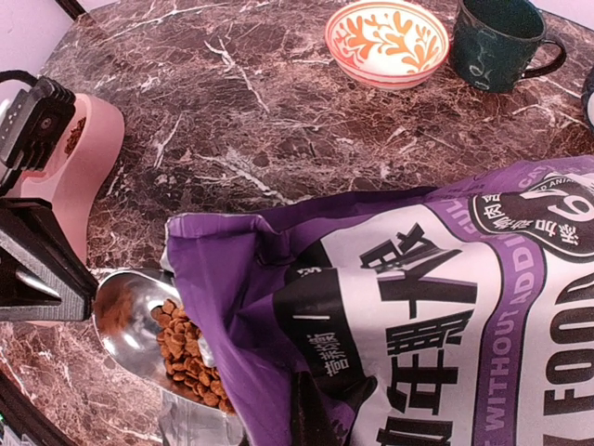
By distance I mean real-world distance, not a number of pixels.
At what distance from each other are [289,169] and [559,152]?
278 millimetres

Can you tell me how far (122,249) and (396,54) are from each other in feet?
1.154

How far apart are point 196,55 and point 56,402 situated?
1.553 feet

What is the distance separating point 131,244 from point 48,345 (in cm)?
18.2

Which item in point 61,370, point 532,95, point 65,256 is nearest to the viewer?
point 65,256

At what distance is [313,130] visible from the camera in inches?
11.61

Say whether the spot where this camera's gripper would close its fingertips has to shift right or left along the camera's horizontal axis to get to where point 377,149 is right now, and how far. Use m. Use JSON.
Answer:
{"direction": "right", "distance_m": 0.080}

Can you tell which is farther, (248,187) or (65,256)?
(248,187)

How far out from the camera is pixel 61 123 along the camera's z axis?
0.493 ft

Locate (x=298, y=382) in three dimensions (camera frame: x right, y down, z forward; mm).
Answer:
(3, 45, 84)

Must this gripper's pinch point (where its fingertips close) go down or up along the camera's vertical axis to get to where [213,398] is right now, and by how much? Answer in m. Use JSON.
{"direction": "down", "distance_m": 0.036}

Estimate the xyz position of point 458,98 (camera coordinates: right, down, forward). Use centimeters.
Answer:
(17.2, -12.7, 27.3)

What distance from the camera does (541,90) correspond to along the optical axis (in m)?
0.255

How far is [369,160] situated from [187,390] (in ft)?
0.756

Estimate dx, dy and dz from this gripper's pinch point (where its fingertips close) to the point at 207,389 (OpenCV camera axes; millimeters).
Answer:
(-42, 32, 50)

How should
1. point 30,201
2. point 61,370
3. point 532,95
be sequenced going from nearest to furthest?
point 30,201 < point 532,95 < point 61,370

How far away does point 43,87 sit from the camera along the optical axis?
0.124 meters

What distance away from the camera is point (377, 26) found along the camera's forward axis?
0.279 meters

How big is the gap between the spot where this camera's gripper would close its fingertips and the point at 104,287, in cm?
11.2

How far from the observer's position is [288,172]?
0.944ft

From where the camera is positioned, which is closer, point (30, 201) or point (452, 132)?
point (30, 201)

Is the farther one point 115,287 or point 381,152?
point 381,152

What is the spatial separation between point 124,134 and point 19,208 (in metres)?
0.235

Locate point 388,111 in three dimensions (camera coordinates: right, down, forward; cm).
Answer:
(9.7, -10.9, 28.5)

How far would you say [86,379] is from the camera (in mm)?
271

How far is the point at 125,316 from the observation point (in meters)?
0.156

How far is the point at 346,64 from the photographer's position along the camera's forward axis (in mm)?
241
